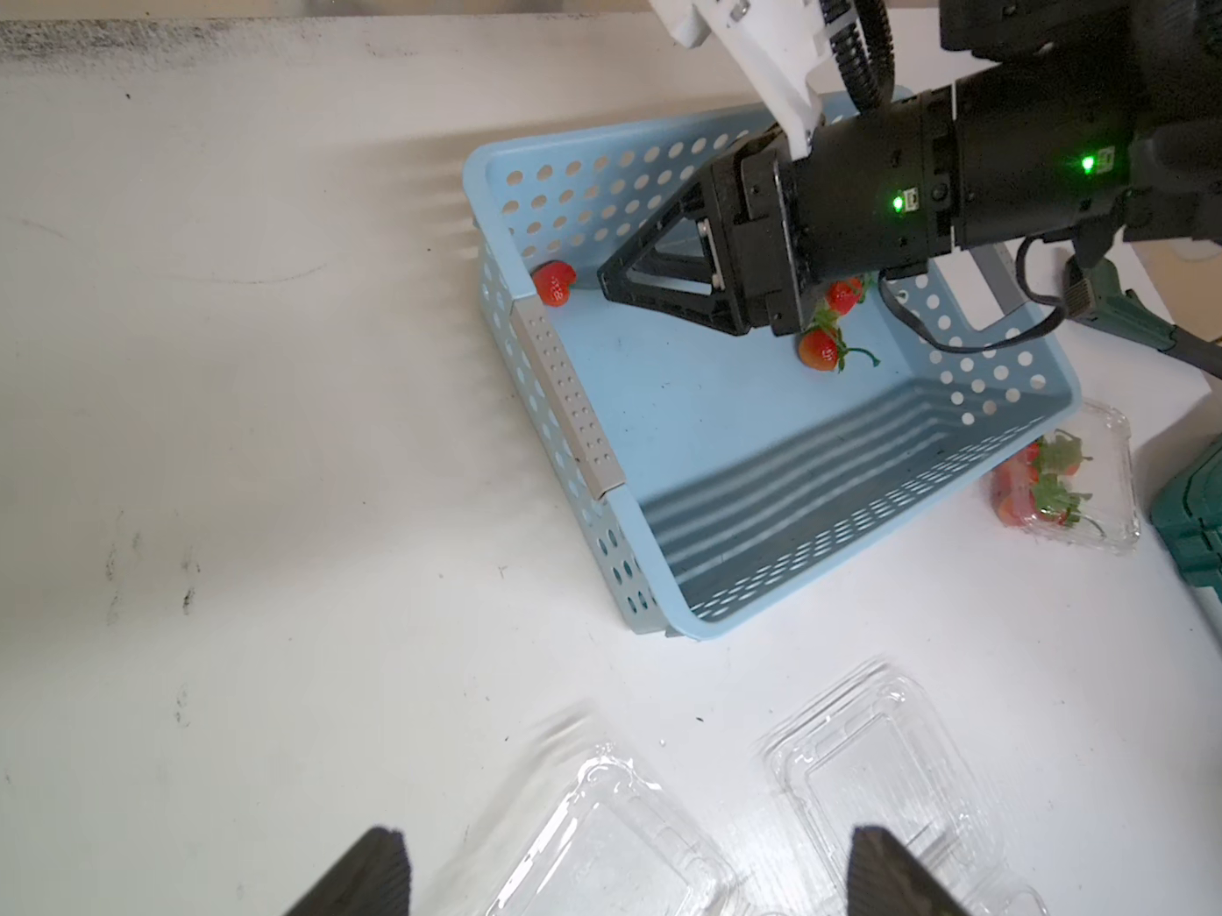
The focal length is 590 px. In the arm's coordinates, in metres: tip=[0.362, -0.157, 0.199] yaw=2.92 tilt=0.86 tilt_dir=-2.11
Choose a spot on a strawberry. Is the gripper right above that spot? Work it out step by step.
Strawberry: at (558, 275)
Spot straight below the gripper: (487, 786)
Offset right in the picture ≈ 0.016 m
Offset up in the picture ≈ 0.246 m
Picture right, in the arm's axes = (cos(yaw), sin(yaw)) = (cos(2.92), sin(2.92)) = (-0.976, 0.220)
Picture up, in the arm's axes = (-sin(yaw), cos(yaw)) = (-0.220, -0.976)
Move = offset right * picture right + offset up * picture up = 0.016 * (-0.976, 0.220) + 0.246 * (-0.220, -0.976) = (-0.070, -0.237) m
New position = tip + move = (0.362, -0.157) + (-0.070, -0.237) = (0.292, -0.394) m
Length of the move = sqrt((-0.070)^2 + (-0.237)^2) = 0.247 m
Lined up (within 0.02 m)? 0.247 >= 0.02, so no
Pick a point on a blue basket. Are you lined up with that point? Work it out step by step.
Blue basket: at (740, 465)
Spot straight below the gripper: (487, 786)
Offset right in the picture ≈ 0.130 m
Offset up in the picture ≈ 0.159 m
Picture right, in the arm's axes = (cos(yaw), sin(yaw)) = (cos(2.92), sin(2.92)) = (-0.976, 0.220)
Picture up, in the arm's axes = (-sin(yaw), cos(yaw)) = (-0.220, -0.976)
Move = offset right * picture right + offset up * picture up = 0.130 * (-0.976, 0.220) + 0.159 * (-0.220, -0.976) = (-0.162, -0.127) m
New position = tip + move = (0.362, -0.157) + (-0.162, -0.127) = (0.200, -0.284) m
Length of the move = sqrt((-0.162)^2 + (-0.127)^2) = 0.206 m
Lined up (within 0.02 m)? 0.206 >= 0.02, so no
